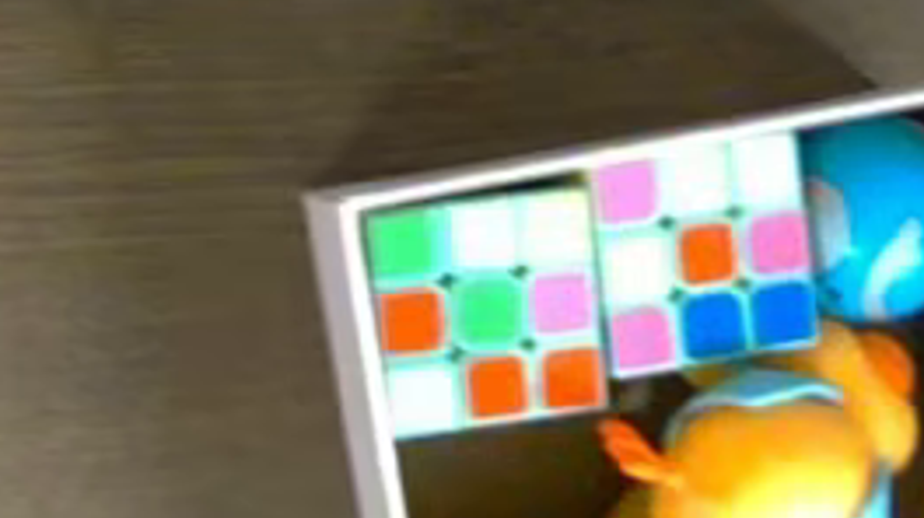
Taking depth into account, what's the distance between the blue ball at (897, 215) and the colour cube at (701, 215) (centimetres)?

Roughly 5.3 centimetres.

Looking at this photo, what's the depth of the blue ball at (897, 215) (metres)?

Its depth is about 0.293 metres.

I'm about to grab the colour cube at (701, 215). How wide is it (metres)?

The colour cube at (701, 215): about 0.054 metres.

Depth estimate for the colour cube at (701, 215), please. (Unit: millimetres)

About 288 millimetres from the camera.

